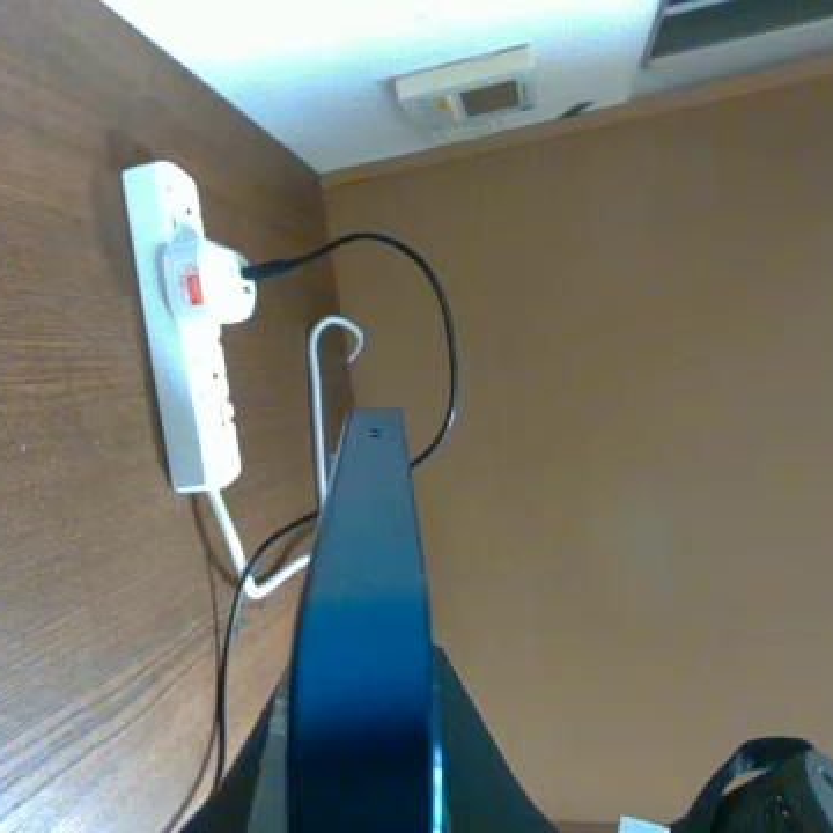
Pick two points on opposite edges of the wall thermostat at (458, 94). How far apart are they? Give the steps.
True size ≈ 12.0 cm
Edges: (402, 108), (533, 77)
Apparent size = √((533 − 402)² + (108 − 77)²) = 135 px
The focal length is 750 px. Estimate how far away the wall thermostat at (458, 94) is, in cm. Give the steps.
Distance from the camera = focal length × true size / apparent size = 750 × 12.0 / 135 = 66.7 cm
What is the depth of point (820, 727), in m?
0.807
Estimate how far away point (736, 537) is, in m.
0.817
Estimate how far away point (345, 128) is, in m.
0.755
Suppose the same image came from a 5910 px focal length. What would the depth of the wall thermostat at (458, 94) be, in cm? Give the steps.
Distance from the camera = focal length × true size / apparent size = 5910 × 12.0 / 135 = 525.3 cm
